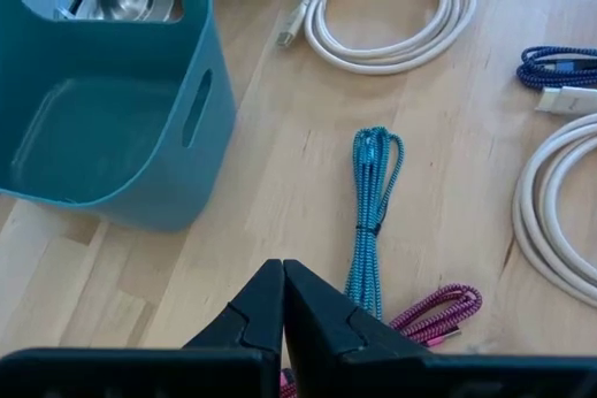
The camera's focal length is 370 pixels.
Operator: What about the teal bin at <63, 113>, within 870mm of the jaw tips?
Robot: Yep
